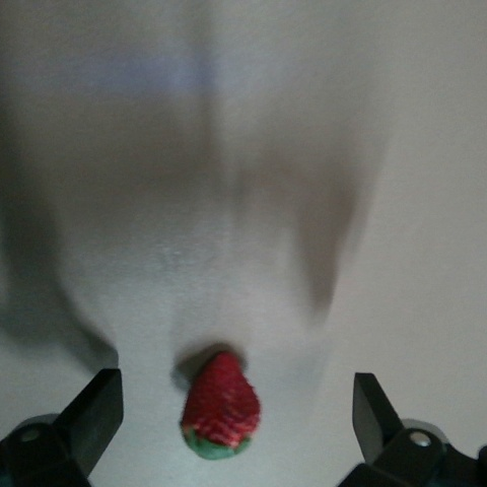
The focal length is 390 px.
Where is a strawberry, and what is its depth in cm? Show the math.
Position in the image: (220, 420)
Opposite edges: (188, 392), (256, 424)
Apparent size = √((256 - 188)² + (424 - 392)²) = 75 px
Physical size ≈ 2.9 cm
Distance = focal length · physical size / apparent size = 390 · 2.9 / 75 = 15.1 cm
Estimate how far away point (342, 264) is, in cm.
15.2
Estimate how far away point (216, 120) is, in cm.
10.9
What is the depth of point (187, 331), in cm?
14.9
